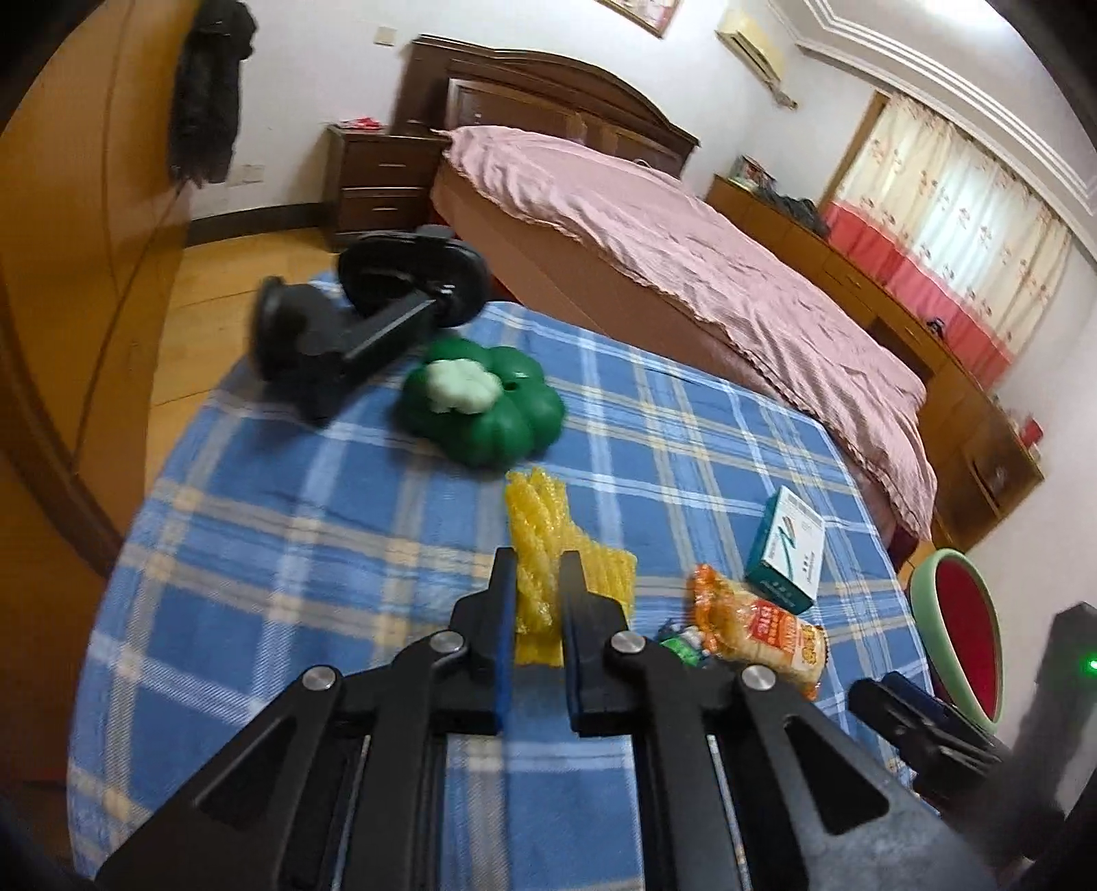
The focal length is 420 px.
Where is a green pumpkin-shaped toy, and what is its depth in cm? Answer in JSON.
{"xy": [487, 405], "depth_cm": 20.8}
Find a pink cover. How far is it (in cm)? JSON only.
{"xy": [686, 275], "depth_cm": 89.9}
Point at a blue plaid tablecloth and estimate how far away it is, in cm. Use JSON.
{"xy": [275, 549], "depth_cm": 15.4}
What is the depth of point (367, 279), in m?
0.251
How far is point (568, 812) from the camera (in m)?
0.120
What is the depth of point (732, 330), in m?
0.807
